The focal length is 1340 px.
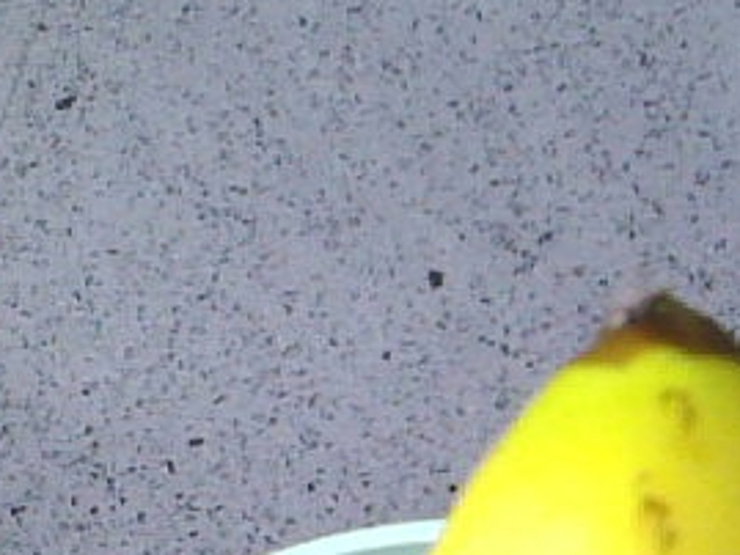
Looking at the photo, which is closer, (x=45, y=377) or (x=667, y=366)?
(x=667, y=366)

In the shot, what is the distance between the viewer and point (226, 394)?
337 mm

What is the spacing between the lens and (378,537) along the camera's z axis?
0.669 feet

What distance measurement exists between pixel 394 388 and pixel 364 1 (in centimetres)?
11.4

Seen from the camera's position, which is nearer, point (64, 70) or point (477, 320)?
point (477, 320)

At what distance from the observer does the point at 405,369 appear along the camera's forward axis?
0.322 meters

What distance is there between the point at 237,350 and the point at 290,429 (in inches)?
1.07

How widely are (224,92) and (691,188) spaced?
135 mm

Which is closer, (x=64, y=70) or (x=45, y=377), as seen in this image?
(x=45, y=377)

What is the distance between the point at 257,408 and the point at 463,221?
0.068 meters

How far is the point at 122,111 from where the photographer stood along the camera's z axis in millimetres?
388

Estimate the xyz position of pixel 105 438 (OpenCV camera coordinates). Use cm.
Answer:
(-6.5, 4.0, 34.5)

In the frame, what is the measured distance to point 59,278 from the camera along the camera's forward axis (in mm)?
371

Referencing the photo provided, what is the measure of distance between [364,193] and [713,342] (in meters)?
0.243

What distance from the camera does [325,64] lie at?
36.9 cm

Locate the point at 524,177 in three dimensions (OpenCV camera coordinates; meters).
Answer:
(0.038, -0.025, 0.331)

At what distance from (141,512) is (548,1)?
0.539 feet

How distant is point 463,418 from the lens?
1.019ft

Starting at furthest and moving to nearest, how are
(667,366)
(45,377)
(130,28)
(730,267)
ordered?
1. (130,28)
2. (45,377)
3. (730,267)
4. (667,366)

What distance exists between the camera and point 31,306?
371 millimetres

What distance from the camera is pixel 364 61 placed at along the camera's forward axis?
364mm

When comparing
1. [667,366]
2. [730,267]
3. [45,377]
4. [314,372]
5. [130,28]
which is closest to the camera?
[667,366]

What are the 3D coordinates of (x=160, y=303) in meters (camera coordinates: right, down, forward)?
(-0.053, 0.007, 0.356)
